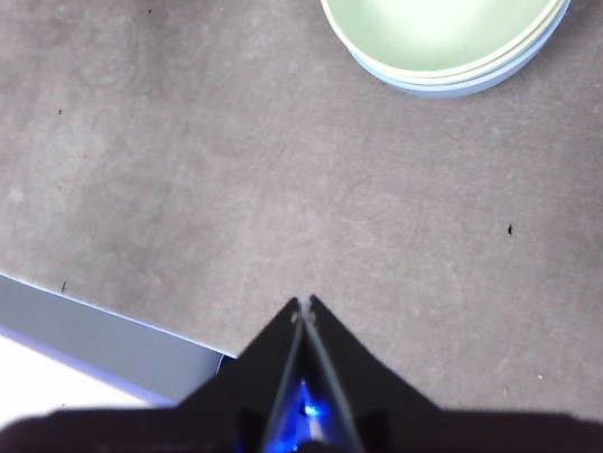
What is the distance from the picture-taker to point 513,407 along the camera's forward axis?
0.975 feet

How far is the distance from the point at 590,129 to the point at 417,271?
13.4 cm

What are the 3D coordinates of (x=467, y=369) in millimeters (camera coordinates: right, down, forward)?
(101, 86, 309)

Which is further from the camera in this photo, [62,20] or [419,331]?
[62,20]

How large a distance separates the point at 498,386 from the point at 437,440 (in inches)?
10.87

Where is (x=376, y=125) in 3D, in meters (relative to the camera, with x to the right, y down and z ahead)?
(0.052, -0.071, 0.352)

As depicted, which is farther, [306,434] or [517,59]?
[517,59]

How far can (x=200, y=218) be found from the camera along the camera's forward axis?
391mm

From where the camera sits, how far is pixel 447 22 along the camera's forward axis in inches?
13.22

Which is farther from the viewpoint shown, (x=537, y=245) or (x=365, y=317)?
(x=365, y=317)

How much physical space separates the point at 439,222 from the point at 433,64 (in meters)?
0.100

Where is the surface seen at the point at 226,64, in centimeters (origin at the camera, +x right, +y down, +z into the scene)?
(-6.0, -13.0, 40.2)

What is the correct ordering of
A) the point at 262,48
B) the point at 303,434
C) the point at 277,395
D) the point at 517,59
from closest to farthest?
the point at 277,395
the point at 303,434
the point at 517,59
the point at 262,48

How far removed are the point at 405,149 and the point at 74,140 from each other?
29.2 cm

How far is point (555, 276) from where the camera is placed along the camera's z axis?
0.298m

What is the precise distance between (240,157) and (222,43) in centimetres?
9.9

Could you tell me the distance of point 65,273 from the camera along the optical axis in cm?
42.9

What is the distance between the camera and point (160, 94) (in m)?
0.421

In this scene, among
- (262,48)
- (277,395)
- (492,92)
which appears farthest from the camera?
(262,48)

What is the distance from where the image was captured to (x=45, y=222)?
445mm

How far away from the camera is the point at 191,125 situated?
0.405 m

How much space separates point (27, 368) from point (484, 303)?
1.221 ft

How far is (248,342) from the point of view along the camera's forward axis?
363 mm
